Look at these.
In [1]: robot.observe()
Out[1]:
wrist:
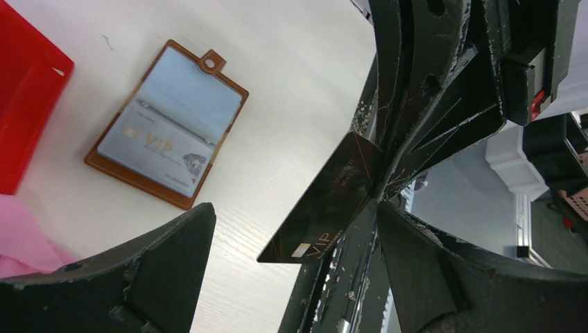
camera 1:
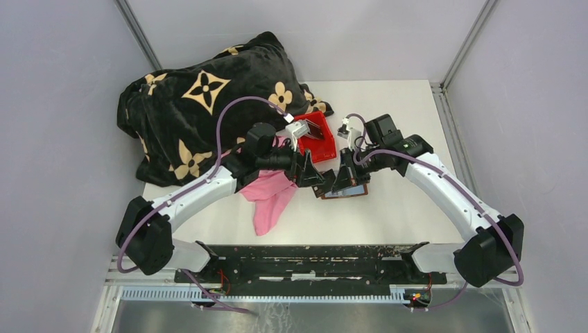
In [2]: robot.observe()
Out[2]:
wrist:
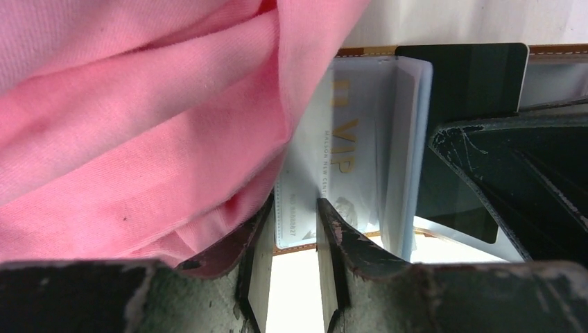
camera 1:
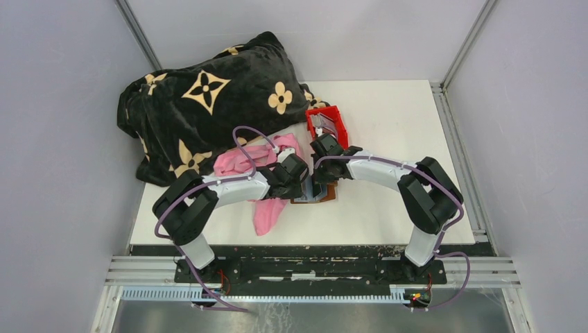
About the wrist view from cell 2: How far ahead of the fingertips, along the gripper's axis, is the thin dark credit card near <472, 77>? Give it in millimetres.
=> 21 millimetres
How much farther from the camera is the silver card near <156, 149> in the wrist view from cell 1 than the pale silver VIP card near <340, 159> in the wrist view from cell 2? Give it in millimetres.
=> 154 millimetres
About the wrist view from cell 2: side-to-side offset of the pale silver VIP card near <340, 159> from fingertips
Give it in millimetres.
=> right: 21 millimetres
